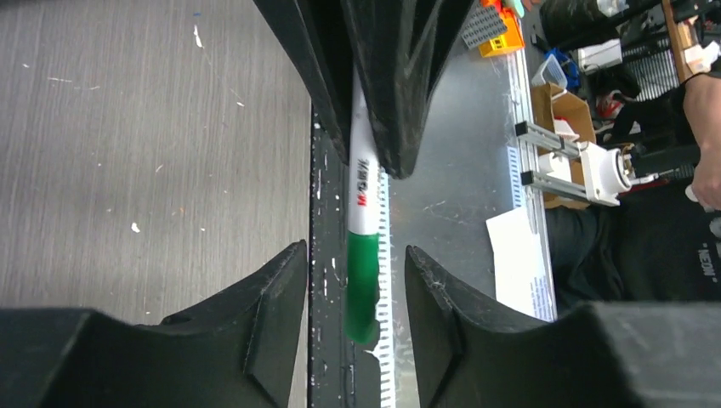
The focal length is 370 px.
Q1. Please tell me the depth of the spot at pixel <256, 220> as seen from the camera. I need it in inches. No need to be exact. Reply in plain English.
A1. The range from the camera to the spot at pixel <256, 220> is 17 in.

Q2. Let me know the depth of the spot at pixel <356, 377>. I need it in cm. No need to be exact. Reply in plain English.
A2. The spot at pixel <356, 377> lies at roughly 47 cm from the camera.

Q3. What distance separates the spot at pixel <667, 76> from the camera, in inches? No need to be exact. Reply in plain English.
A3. The spot at pixel <667, 76> lies at roughly 114 in from the camera.

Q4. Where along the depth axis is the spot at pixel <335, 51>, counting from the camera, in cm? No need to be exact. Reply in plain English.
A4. The camera is separated from the spot at pixel <335, 51> by 10 cm.

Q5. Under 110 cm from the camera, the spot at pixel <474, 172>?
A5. yep

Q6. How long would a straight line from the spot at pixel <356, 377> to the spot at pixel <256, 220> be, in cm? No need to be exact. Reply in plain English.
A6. The spot at pixel <356, 377> and the spot at pixel <256, 220> sit about 24 cm from each other.

